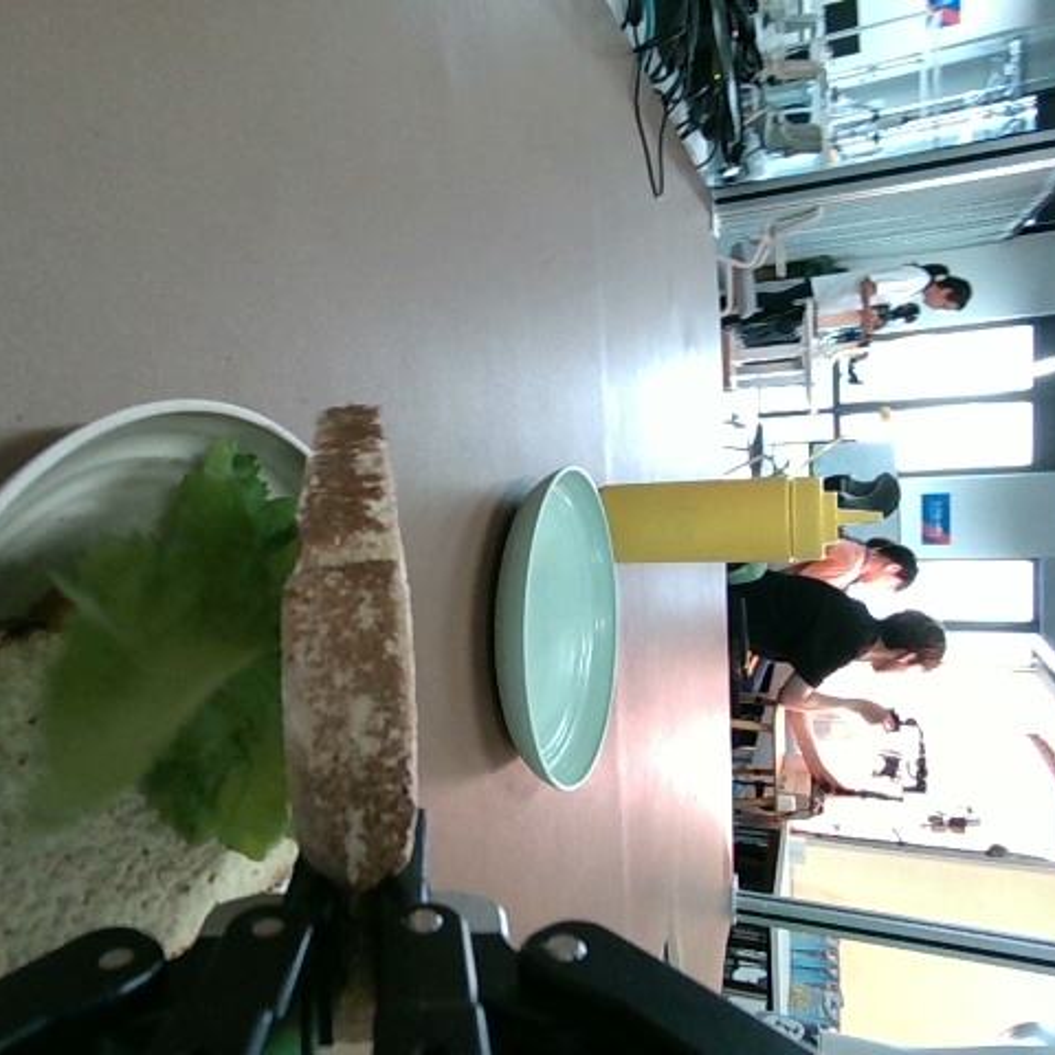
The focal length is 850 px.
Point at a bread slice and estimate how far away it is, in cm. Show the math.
Pixel: (350, 638)
Endpoints: (284, 651), (411, 647)
Apparent span = √((411 − 284)² + (651 − 647)²) = 127 px
True span ≈ 2.0 cm
Distance from the camera = focal length × true span ÷ apparent span = 850 × 2.0 ÷ 127 = 13.4 cm
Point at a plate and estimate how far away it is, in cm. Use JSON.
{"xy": [104, 482], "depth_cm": 21.4}
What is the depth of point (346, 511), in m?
0.15
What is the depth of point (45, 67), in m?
0.21
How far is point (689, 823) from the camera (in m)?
1.08
